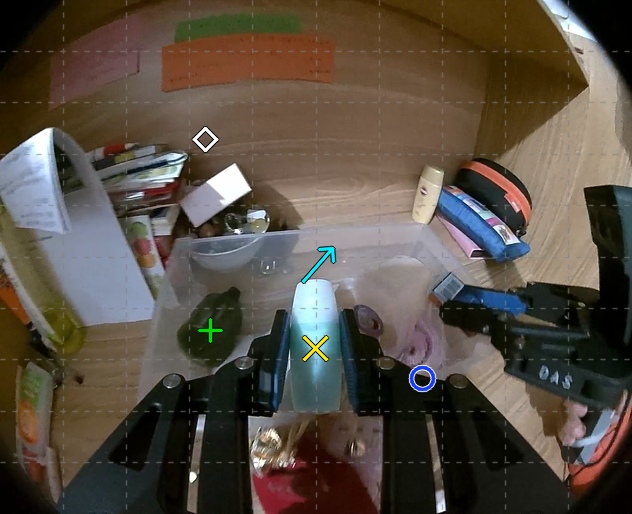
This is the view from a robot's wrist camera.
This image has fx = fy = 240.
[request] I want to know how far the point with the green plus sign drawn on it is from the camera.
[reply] 15.3 cm
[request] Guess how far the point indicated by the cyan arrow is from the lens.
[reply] 24.2 cm
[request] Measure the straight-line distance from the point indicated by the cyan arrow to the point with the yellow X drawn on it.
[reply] 14.7 cm
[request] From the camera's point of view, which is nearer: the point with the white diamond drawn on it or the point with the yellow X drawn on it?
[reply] the point with the yellow X drawn on it
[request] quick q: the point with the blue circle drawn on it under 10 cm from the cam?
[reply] yes
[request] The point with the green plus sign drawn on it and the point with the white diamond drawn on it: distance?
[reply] 22.0 cm
